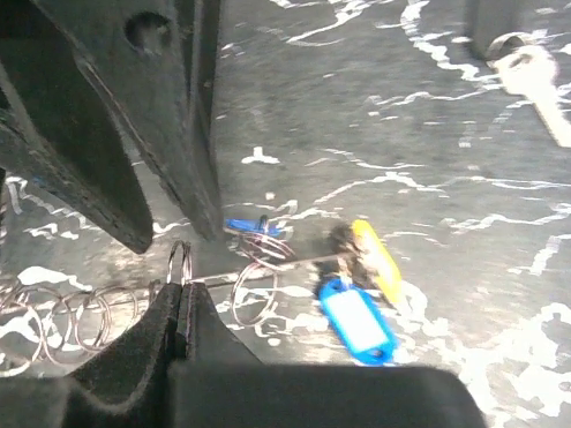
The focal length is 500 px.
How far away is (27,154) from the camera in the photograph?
104 millimetres

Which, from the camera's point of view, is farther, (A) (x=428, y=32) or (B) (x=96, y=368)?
(A) (x=428, y=32)

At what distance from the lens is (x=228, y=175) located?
0.253 metres

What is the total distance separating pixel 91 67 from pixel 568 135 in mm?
246

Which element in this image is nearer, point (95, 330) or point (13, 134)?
point (13, 134)

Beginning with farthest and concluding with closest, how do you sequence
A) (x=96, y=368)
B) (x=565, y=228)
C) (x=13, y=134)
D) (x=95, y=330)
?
(x=565, y=228), (x=95, y=330), (x=13, y=134), (x=96, y=368)

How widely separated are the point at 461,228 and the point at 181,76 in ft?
0.642

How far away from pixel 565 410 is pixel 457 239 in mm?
93

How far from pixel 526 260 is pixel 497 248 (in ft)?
0.047

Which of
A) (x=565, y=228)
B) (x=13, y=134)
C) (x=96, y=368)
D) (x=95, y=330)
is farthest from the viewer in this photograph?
(x=565, y=228)

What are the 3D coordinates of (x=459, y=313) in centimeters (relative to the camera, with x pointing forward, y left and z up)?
(25.3, -8.2, -4.8)

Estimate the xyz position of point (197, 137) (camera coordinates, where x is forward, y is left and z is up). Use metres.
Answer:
(0.117, 0.021, 0.018)

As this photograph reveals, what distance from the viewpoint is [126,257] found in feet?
0.803

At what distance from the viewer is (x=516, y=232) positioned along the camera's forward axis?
25.9 cm

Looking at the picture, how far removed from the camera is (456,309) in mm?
253

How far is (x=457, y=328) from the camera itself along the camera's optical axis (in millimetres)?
252

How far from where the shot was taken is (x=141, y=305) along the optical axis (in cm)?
24.3

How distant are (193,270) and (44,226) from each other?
0.266 ft

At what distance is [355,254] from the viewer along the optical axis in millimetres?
252

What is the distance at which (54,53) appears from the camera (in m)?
0.119

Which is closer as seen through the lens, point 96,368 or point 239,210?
point 96,368

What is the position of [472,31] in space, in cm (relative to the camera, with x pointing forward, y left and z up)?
(26.8, -9.1, 9.0)

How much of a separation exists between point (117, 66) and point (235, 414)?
0.074m
